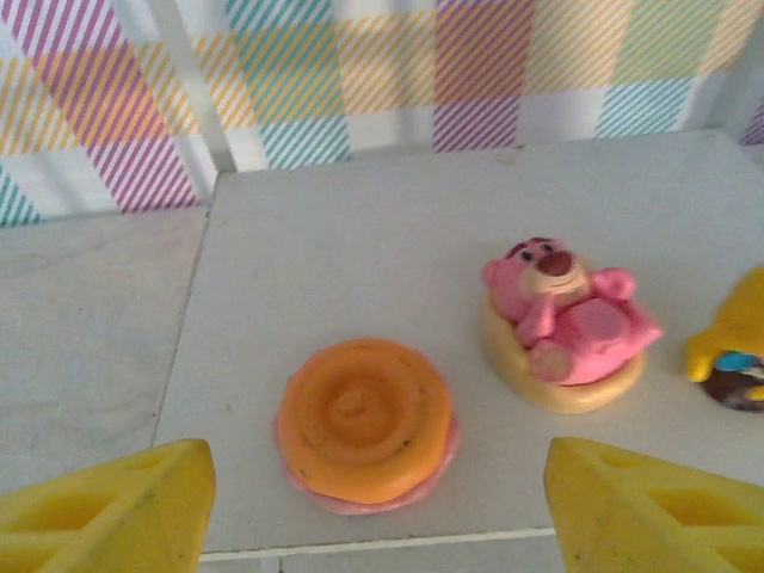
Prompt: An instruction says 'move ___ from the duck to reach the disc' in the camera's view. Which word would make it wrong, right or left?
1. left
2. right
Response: 2

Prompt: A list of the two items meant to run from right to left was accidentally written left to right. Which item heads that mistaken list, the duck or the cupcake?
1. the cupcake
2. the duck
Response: 1

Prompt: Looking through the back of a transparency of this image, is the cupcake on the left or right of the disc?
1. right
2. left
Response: 2

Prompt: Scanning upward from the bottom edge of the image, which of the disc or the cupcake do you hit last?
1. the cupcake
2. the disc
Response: 1

